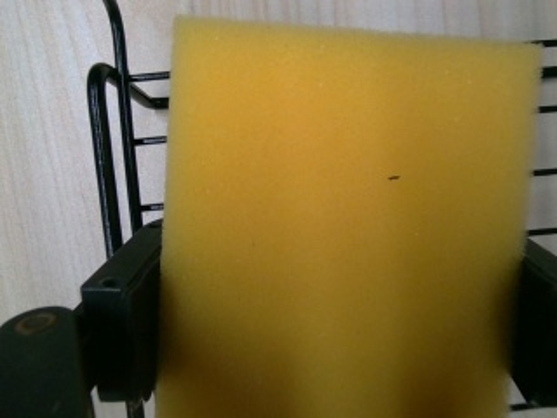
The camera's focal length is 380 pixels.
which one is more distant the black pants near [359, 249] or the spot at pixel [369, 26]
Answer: not in frame
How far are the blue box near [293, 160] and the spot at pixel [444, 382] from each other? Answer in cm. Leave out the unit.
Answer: not in view
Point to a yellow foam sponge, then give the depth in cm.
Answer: [343, 227], 6.0 centimetres
